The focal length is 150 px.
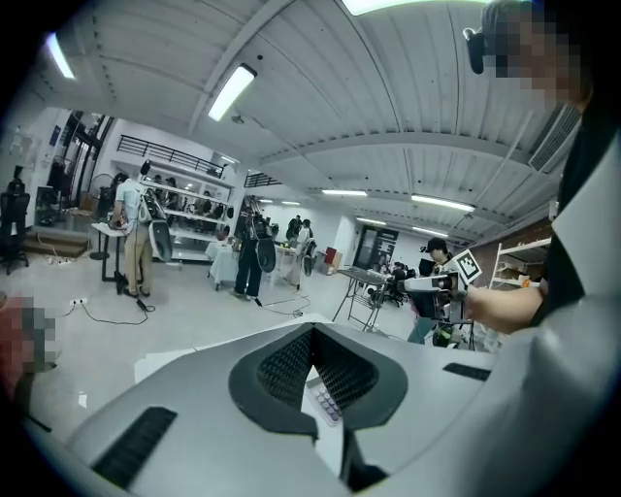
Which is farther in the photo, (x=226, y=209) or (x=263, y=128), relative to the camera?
(x=226, y=209)

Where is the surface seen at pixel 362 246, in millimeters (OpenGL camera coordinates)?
(1814, 137, -4930)

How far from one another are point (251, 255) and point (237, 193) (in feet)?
7.87

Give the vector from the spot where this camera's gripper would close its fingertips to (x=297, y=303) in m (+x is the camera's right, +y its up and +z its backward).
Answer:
(-0.240, -0.915, -2.450)

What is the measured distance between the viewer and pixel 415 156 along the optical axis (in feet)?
5.99

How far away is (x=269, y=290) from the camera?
2.71m

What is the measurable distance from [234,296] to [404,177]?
3.88 m

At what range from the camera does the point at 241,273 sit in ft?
6.46

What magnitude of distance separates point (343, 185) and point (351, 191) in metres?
0.88

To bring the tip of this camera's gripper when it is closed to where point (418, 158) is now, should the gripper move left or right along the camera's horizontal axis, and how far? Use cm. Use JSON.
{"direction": "right", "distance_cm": 176.3}

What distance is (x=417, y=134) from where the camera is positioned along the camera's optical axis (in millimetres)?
1350

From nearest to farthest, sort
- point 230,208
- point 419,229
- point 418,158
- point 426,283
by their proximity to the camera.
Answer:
1. point 426,283
2. point 418,158
3. point 230,208
4. point 419,229

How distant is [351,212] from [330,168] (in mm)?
2106

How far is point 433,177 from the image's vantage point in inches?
82.82

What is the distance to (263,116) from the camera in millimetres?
1867

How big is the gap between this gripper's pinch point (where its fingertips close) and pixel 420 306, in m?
0.32

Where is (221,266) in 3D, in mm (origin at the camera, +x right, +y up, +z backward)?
(-1327, -247, -1999)

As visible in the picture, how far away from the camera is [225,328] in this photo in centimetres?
140.7

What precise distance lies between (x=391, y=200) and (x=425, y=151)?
1.91 metres

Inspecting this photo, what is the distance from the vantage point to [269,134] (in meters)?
2.01

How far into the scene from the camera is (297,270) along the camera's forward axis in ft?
10.90

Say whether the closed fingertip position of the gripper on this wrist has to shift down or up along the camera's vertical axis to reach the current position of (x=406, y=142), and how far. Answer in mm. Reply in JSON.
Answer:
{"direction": "up", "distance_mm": 1469}

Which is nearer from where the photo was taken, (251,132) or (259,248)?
(259,248)

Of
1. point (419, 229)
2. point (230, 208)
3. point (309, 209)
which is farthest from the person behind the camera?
point (309, 209)

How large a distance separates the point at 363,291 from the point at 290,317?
8.443 ft

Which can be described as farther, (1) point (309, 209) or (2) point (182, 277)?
(1) point (309, 209)

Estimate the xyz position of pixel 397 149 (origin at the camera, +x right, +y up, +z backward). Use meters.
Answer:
(1.360, 1.582, -1.825)
